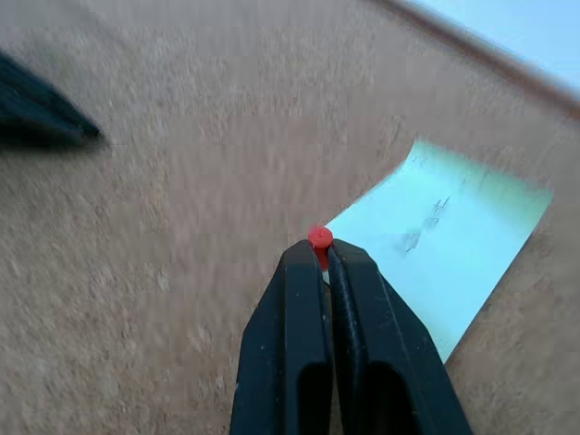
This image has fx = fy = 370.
Distance of the thin pale green paper note at (444, 239) from the lens? Roughly 12.6 cm.
Distance of pixel (411, 12) from the lens? Roughly 22.1 cm.
Distance of pixel (285, 163) from the lens? Roughly 14.2 cm.
Distance of the tiny red plastic-headed pushpin at (319, 239) from the lens? Roughly 10.4 cm.
Distance of pixel (58, 301) from the lens? Roughly 10.4 cm.
Distance of pixel (183, 83) from the lens? Roughly 16.6 cm.
Depth reading at pixel (54, 334)? Roughly 9.9 cm.
Depth estimate for pixel (451, 333), please. Close to 10.7 cm.
